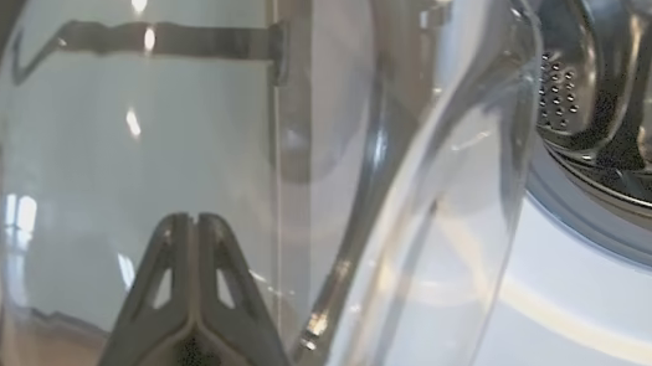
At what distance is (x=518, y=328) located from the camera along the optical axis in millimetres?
585

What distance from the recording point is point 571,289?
55.4 cm

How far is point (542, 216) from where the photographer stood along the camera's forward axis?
53.5 cm

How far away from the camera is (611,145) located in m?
0.519

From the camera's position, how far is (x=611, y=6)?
46.2 centimetres

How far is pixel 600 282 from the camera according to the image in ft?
1.794

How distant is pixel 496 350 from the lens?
1.981 feet

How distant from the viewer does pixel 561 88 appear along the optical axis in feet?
1.643

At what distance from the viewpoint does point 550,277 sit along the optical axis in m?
0.554
